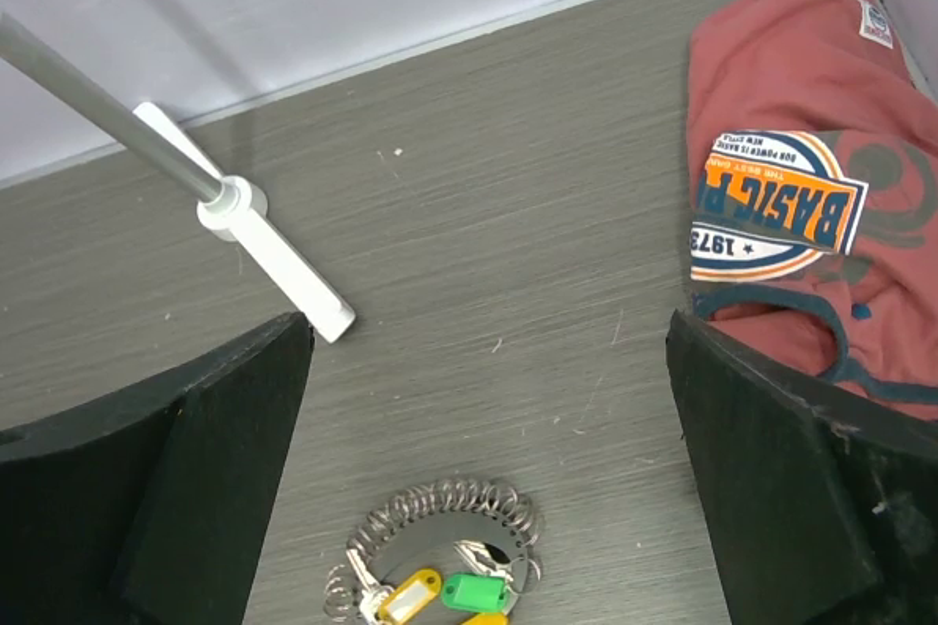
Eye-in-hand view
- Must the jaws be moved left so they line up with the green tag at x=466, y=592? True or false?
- True.
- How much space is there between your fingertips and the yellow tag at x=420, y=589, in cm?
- About 34 centimetres.
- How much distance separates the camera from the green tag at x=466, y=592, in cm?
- About 41 centimetres.
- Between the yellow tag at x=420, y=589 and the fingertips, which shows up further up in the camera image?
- The fingertips.
